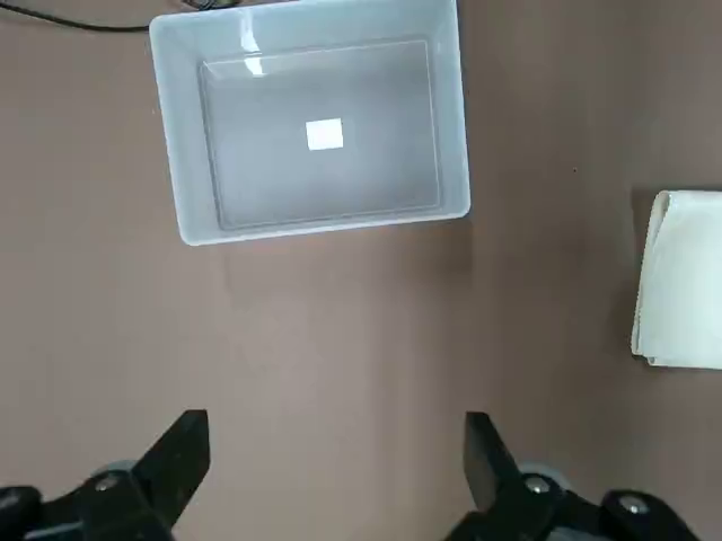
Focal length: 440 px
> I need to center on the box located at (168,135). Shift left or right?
left
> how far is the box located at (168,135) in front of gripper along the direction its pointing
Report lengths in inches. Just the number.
13.2
